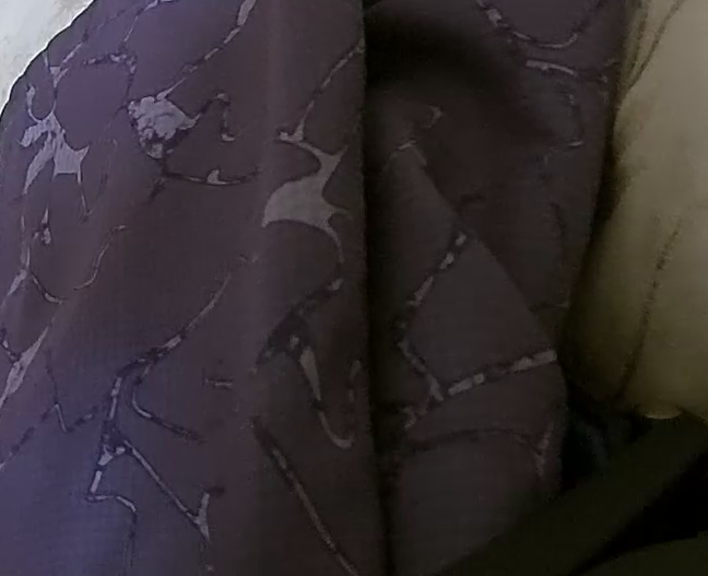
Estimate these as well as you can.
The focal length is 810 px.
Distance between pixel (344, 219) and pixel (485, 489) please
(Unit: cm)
Close to 4.0 centimetres.
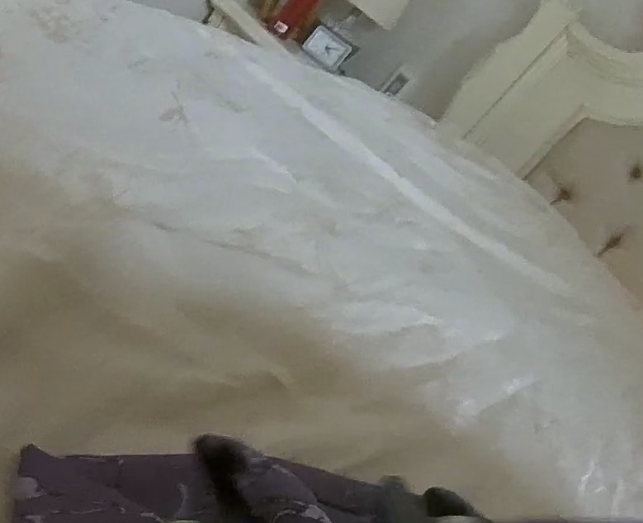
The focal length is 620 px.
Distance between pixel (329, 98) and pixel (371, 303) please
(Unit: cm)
Close to 43.1 centimetres.
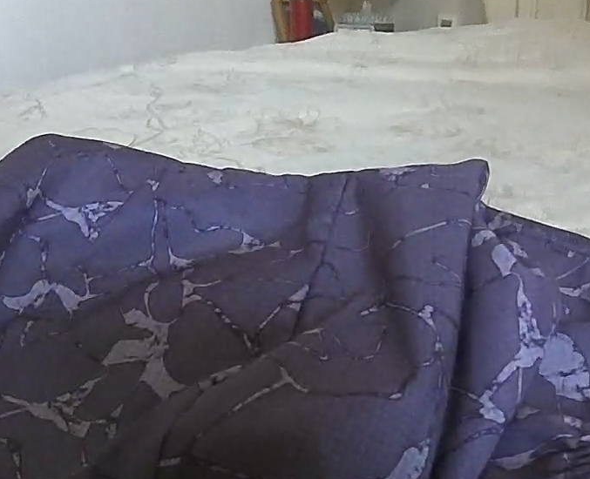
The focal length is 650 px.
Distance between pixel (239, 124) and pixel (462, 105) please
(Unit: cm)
Close to 20.5 centimetres.
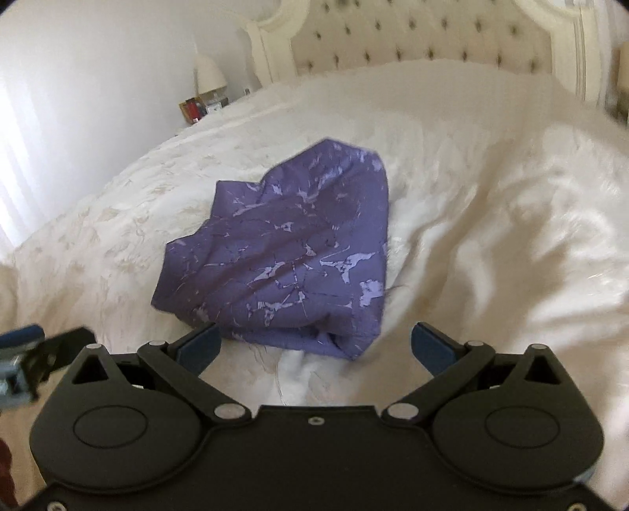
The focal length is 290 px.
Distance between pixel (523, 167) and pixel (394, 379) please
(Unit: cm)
Close to 31.7 centimetres.
